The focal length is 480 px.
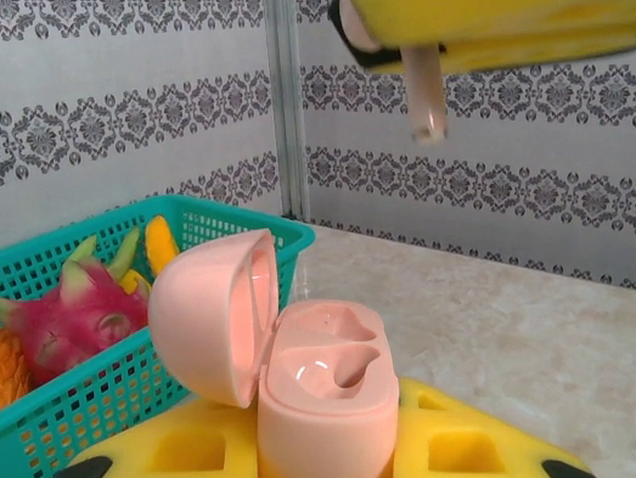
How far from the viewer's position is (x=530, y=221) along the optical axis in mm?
663

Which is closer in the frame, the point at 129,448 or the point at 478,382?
the point at 129,448

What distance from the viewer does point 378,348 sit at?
0.250 ft

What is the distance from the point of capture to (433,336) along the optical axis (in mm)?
487

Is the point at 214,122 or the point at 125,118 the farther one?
the point at 214,122

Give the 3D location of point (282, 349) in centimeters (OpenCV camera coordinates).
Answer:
(-0.5, 1.7, 7.2)

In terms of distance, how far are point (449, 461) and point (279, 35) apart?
0.777m

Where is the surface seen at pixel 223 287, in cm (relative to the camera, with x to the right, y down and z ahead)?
(-1.3, 0.7, 6.5)

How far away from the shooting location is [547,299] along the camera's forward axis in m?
0.534

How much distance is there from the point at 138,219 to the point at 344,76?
1.248ft

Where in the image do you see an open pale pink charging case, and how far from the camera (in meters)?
(327, 394), 0.067 meters

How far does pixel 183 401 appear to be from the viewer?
0.416m

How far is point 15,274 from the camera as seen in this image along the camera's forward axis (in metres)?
0.488

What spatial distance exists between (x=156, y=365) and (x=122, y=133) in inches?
13.14

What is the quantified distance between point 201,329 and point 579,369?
455 millimetres

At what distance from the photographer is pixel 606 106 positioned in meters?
0.562

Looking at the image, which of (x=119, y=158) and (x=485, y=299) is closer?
(x=485, y=299)

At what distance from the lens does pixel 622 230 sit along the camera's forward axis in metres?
0.601
